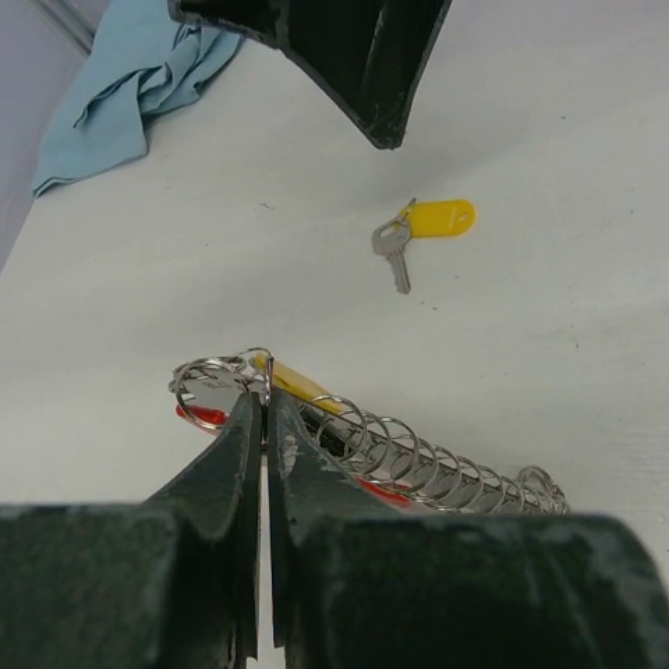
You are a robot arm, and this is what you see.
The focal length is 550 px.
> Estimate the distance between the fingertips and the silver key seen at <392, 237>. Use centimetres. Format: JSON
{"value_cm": 20.4}
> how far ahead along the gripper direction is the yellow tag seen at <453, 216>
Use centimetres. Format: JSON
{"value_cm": 16.5}
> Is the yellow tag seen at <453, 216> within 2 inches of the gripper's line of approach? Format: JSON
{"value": false}
